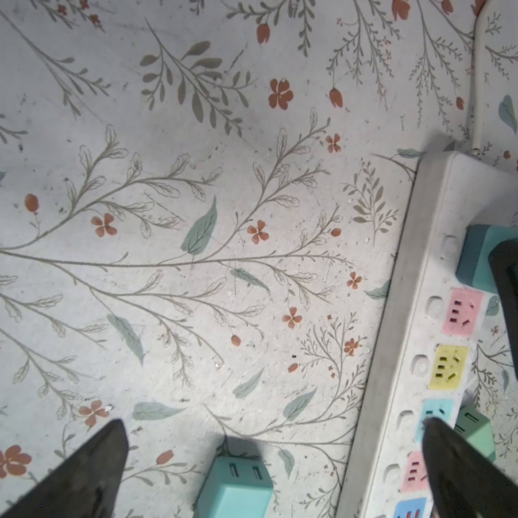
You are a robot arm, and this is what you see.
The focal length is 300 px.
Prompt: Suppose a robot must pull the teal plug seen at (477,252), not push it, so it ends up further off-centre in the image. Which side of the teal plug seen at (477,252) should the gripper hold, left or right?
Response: right

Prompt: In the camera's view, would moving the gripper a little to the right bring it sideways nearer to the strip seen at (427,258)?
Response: yes

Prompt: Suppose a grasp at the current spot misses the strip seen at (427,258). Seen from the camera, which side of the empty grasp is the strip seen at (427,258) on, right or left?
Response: right

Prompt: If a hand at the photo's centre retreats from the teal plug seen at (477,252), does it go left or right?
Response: left

